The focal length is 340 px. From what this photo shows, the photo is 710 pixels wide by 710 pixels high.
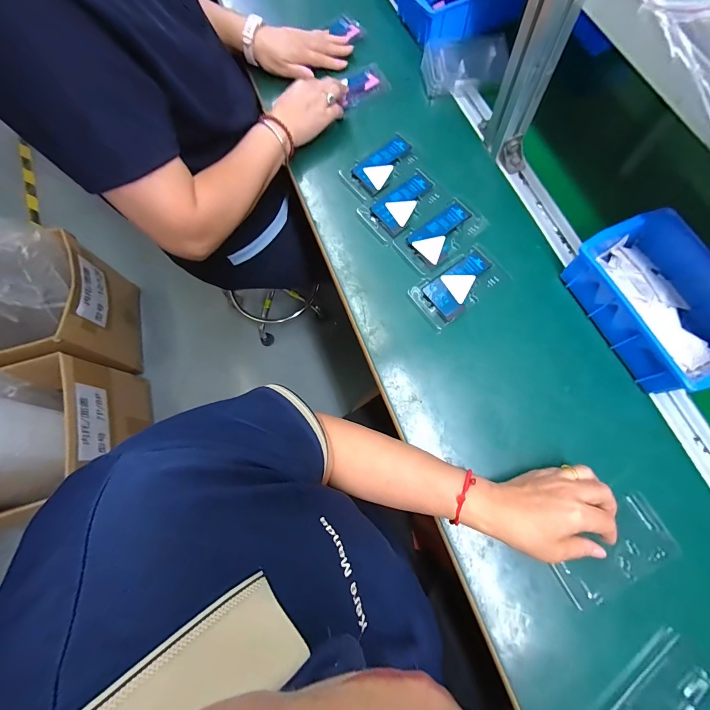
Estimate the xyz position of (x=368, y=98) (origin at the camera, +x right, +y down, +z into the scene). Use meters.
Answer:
(0.022, -0.423, 0.563)

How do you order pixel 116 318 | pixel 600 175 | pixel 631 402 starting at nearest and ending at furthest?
pixel 631 402 < pixel 600 175 < pixel 116 318

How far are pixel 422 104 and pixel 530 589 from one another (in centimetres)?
69.0

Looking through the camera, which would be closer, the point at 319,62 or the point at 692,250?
the point at 692,250

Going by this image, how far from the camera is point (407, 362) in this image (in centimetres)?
45.0

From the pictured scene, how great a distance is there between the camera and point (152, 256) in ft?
4.014

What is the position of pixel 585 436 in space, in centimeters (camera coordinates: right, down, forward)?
(28.0, 9.8, 41.4)

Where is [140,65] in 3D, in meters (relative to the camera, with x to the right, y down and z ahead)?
(-0.227, -0.307, 0.362)

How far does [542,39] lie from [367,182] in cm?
25.1

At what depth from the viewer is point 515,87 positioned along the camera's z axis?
435mm

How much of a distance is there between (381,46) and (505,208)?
0.379 metres

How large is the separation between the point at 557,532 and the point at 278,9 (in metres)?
1.594

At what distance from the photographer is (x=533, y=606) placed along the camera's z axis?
368mm

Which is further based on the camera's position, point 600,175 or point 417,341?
point 600,175

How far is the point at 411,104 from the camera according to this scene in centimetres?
55.3

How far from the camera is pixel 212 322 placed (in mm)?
1299

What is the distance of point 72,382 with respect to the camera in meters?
0.868

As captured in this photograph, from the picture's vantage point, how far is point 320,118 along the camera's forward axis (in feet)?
1.707

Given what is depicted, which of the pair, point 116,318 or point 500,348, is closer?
point 500,348

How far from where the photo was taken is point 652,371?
390 millimetres

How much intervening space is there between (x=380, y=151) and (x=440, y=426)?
422 millimetres

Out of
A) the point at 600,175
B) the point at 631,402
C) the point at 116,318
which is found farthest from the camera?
the point at 116,318

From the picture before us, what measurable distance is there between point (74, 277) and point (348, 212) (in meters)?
0.863
